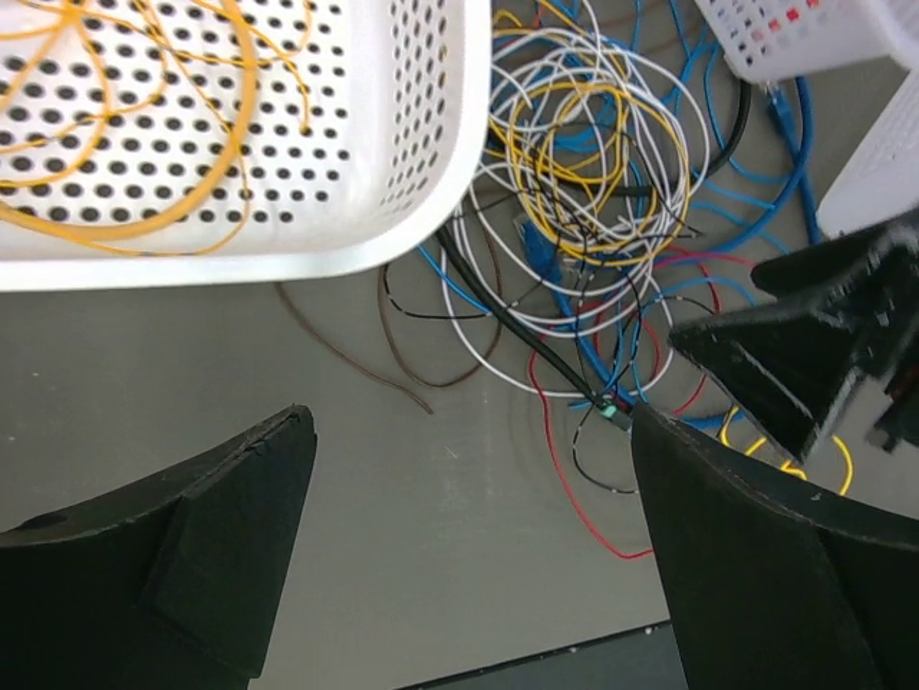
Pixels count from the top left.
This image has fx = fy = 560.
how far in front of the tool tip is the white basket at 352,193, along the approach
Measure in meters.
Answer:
Around 0.161m.
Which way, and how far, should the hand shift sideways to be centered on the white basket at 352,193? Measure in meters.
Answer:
Left by 0.061m.
